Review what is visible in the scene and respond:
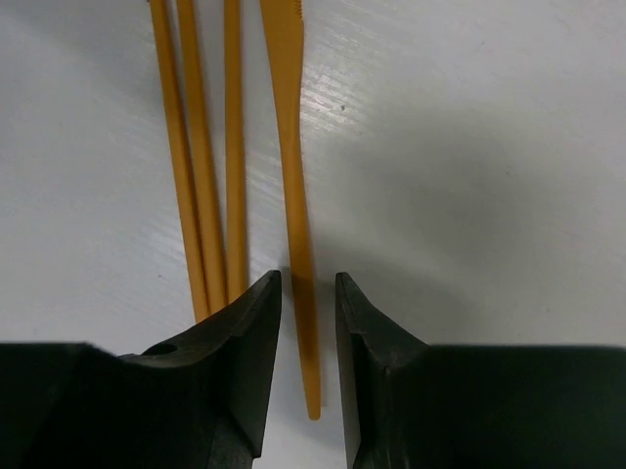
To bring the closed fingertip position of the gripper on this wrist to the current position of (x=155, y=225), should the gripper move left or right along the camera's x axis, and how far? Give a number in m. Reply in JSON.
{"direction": "left", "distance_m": 0.061}

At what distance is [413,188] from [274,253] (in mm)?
58

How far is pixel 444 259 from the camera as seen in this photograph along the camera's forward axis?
0.472 ft

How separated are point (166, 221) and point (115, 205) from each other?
0.022 meters

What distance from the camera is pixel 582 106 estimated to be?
12.7cm

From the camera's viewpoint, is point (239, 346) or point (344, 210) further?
point (344, 210)

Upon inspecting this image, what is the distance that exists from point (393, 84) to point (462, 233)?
0.059m

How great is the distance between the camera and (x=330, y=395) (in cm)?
16.2

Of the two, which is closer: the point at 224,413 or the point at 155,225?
the point at 224,413

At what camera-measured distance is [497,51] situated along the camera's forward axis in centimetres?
12.7

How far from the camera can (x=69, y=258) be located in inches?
6.36

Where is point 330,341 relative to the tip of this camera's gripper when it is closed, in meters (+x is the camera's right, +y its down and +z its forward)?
(0.009, 0.026, 0.008)

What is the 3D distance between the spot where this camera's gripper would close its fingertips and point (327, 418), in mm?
64

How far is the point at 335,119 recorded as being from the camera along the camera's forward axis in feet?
0.450

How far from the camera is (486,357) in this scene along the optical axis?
0.108 feet

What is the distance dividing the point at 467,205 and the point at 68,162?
15.5cm

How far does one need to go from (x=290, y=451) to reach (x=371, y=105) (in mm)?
151

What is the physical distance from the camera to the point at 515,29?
0.125 meters

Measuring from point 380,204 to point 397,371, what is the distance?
0.106m

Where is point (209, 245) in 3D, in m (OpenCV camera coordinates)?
(-0.044, 0.006, 0.152)

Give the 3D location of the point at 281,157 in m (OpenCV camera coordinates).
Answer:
(-0.015, -0.027, 0.141)

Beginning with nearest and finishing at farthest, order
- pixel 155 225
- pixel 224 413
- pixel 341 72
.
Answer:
pixel 224 413 < pixel 341 72 < pixel 155 225

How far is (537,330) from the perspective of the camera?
5.76 inches

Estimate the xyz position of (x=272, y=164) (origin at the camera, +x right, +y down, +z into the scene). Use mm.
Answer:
(-18, -25, 143)

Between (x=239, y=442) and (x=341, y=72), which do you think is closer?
(x=239, y=442)

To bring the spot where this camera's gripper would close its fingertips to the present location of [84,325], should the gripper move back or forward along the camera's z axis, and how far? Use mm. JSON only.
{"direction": "forward", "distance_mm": 19}

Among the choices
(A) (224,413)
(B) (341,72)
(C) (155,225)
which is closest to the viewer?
(A) (224,413)
